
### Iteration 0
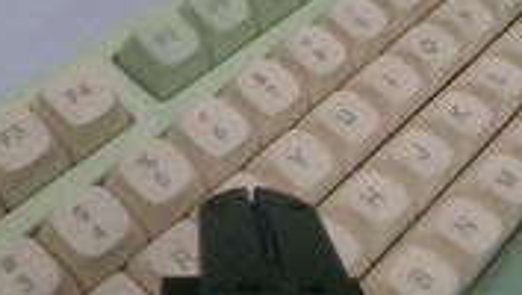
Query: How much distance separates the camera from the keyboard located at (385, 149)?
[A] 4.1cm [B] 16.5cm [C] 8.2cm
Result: B
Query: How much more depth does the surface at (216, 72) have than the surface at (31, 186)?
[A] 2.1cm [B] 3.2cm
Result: B
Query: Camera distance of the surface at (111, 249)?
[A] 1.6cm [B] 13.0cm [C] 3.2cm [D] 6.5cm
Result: B

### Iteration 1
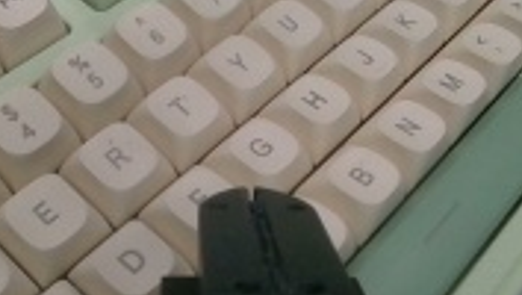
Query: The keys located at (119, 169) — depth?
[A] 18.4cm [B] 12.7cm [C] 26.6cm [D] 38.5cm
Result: B

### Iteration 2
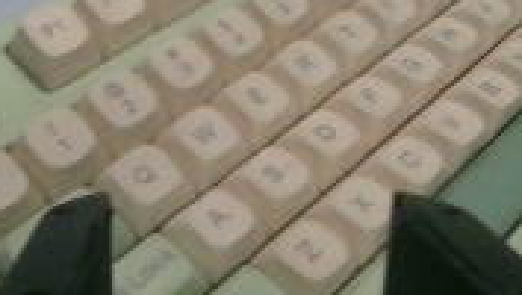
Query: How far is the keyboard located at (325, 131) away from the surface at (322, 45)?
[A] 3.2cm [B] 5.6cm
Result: A
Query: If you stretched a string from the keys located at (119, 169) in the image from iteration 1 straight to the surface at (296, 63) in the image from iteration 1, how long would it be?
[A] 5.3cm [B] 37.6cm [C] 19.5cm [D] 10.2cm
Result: A
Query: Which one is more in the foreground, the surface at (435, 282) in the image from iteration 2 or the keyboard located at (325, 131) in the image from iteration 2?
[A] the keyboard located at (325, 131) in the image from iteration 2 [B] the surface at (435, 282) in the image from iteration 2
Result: B
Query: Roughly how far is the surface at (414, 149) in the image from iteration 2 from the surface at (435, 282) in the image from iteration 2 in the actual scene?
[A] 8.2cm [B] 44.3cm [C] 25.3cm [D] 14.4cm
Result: A
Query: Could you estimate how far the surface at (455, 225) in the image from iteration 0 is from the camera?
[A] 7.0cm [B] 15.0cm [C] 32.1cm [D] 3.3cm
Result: B
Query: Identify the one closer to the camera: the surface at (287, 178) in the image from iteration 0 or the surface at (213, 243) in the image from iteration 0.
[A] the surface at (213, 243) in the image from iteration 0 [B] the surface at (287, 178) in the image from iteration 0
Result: A
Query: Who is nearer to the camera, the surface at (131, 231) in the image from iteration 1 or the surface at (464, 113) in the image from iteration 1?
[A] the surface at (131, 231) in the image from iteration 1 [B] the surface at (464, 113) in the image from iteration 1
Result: A
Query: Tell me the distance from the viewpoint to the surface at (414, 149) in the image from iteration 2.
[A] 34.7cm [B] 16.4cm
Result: B
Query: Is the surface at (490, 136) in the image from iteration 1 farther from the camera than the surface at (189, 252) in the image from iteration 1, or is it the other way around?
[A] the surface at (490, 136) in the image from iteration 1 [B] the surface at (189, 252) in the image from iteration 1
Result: A
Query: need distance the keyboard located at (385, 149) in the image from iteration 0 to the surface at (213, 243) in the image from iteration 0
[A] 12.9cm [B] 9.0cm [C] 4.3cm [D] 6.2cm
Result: B
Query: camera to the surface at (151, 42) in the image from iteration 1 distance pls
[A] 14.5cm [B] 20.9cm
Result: A
